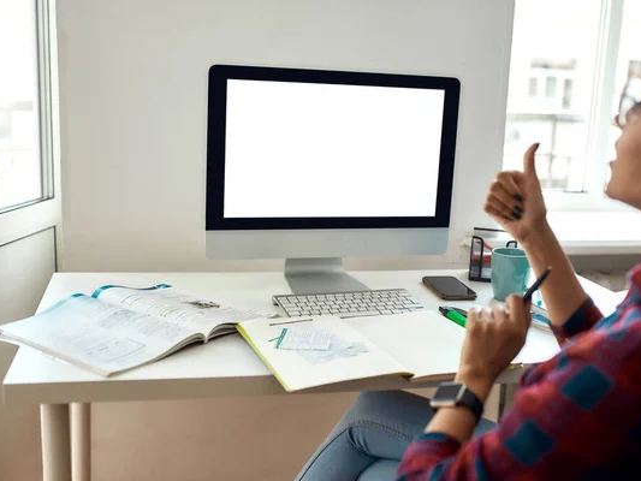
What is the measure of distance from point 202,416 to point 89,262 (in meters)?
0.52

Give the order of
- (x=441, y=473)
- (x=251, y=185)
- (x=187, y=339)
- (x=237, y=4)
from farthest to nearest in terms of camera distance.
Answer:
1. (x=237, y=4)
2. (x=251, y=185)
3. (x=187, y=339)
4. (x=441, y=473)

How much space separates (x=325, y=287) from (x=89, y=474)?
30.0 inches

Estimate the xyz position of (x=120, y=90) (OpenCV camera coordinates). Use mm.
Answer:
(-492, -369, 1701)

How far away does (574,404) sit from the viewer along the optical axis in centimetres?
67

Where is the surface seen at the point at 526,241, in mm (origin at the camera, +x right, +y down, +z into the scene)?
(358, 1, 1187)

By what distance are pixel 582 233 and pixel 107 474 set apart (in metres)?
1.55

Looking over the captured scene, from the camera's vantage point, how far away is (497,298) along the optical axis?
151 centimetres

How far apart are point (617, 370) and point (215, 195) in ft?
2.96

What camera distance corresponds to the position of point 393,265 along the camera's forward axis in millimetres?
1947

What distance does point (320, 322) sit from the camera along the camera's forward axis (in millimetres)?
1268

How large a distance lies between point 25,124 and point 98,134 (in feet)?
0.58

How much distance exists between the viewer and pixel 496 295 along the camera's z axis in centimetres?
151

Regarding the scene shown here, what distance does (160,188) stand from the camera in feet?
5.81

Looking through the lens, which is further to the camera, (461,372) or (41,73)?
(41,73)

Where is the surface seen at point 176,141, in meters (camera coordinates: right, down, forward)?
(-0.37, -0.25, 1.75)

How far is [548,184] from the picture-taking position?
2.34 metres

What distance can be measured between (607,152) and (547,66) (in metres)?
0.35

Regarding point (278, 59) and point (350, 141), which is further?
point (278, 59)

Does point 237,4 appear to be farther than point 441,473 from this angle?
Yes

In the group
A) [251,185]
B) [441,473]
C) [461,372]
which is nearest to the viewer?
[441,473]

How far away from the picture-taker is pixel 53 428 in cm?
116

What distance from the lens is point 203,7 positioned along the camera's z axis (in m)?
1.70
